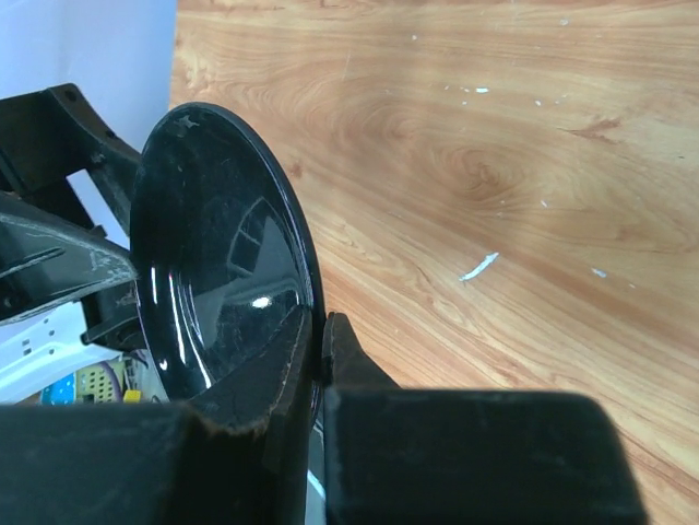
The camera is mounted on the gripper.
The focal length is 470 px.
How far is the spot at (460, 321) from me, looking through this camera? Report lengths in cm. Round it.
I'd estimate 30 centimeters.
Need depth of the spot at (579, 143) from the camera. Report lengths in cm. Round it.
24 centimeters.
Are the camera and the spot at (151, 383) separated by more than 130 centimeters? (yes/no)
no
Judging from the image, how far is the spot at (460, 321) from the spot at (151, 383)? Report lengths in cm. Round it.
Somewhere around 64 centimeters.
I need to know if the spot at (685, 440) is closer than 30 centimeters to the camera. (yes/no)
yes
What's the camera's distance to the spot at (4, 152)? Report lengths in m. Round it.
Its depth is about 0.25 meters.
